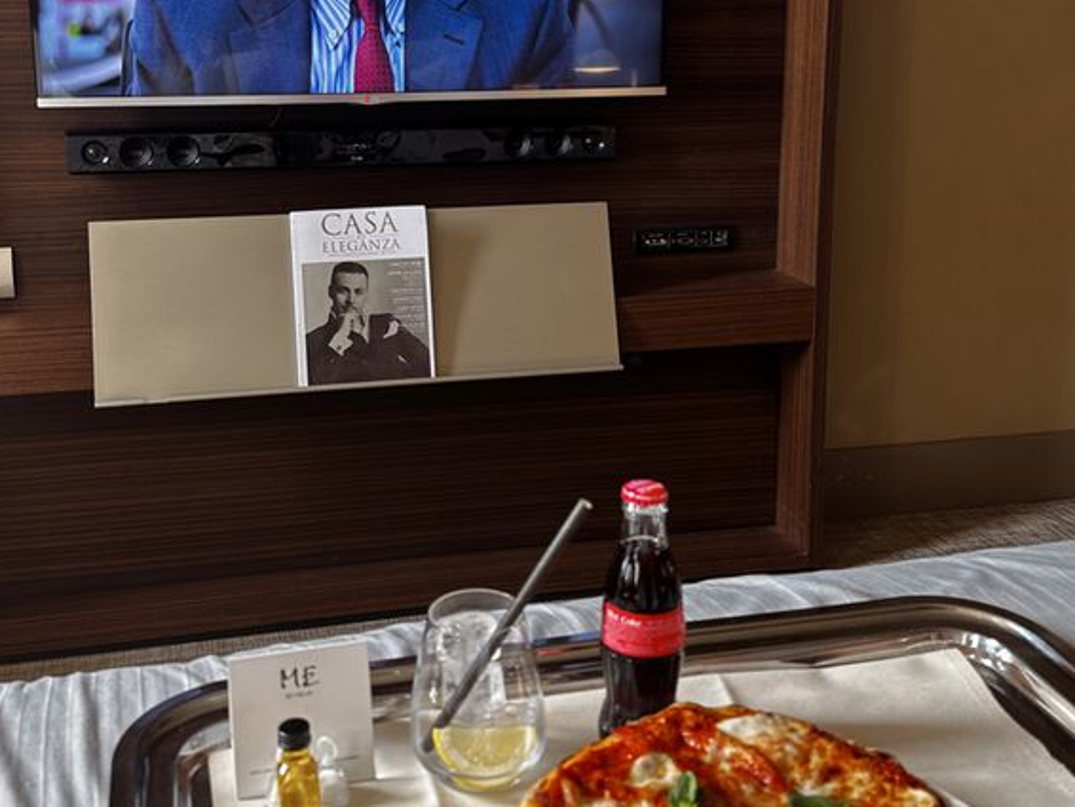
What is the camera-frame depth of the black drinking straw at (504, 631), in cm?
98.5
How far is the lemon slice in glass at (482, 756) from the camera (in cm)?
98.9
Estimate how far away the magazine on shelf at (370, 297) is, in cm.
232.8
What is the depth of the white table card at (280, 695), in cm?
99.6
